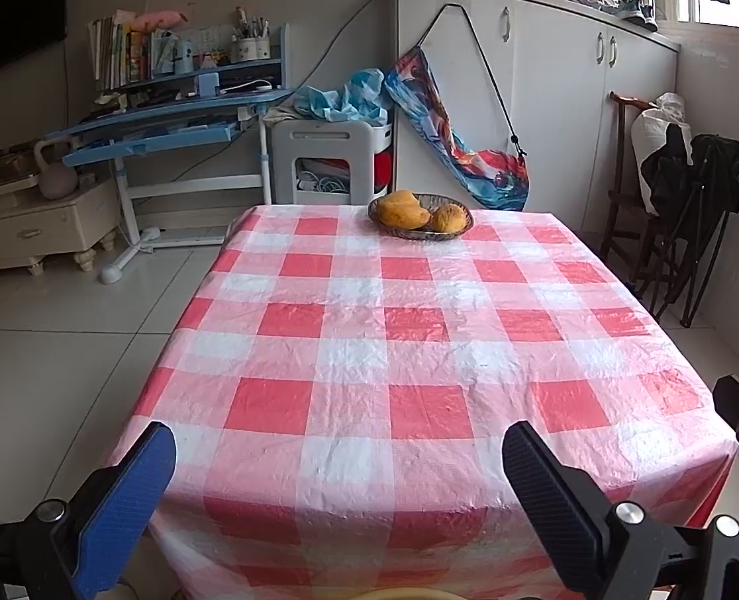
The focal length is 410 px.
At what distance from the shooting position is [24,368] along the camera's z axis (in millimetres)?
893

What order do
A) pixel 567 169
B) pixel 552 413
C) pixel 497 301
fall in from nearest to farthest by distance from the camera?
pixel 552 413 < pixel 497 301 < pixel 567 169

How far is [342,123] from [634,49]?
1277 mm

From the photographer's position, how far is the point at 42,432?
0.72 metres

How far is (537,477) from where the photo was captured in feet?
0.32

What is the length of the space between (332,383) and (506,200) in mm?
1342

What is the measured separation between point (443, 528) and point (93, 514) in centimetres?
22.1

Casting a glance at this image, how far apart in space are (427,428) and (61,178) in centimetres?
166.5

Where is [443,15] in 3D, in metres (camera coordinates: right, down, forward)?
(0.278, -0.982, 1.150)

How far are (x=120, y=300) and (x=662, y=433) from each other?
4.788 feet

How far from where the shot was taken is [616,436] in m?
0.26

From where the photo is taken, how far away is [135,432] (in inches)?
9.85

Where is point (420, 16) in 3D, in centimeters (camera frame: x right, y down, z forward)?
(19.6, -97.2, 115.1)

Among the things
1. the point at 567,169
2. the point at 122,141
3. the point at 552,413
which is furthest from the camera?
the point at 567,169

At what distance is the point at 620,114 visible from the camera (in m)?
1.32

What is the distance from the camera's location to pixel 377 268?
480mm

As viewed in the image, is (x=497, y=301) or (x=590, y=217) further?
(x=590, y=217)

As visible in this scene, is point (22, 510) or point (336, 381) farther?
point (22, 510)

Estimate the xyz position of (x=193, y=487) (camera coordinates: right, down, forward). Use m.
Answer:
(-0.111, 0.120, 0.223)

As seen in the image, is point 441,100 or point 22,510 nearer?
point 22,510

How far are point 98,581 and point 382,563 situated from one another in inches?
9.72

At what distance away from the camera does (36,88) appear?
1.29m

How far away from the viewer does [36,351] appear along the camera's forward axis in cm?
96.0
